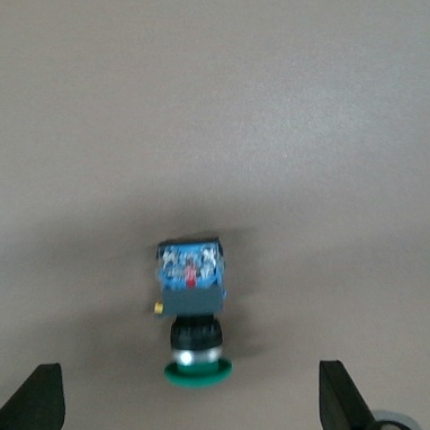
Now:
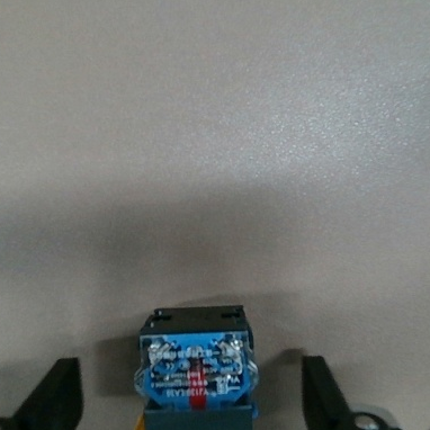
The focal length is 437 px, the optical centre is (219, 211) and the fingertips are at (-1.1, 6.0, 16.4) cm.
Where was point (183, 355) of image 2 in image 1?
[182, 257]
